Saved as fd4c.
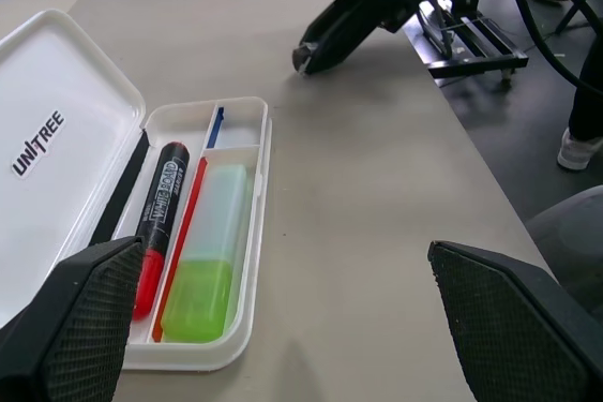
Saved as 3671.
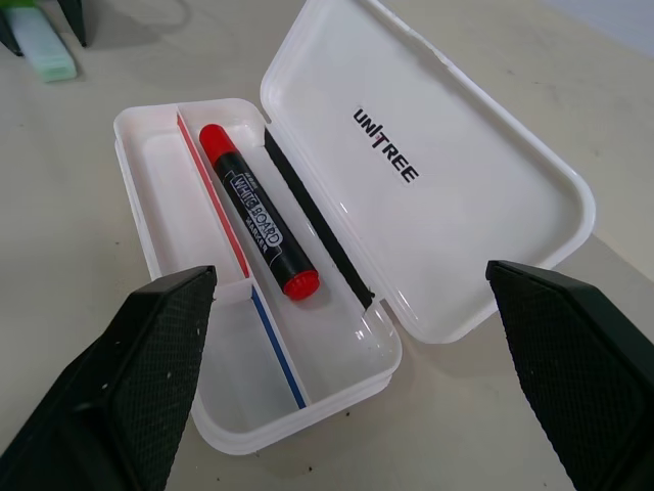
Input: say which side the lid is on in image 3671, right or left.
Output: right
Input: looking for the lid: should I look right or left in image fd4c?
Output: left
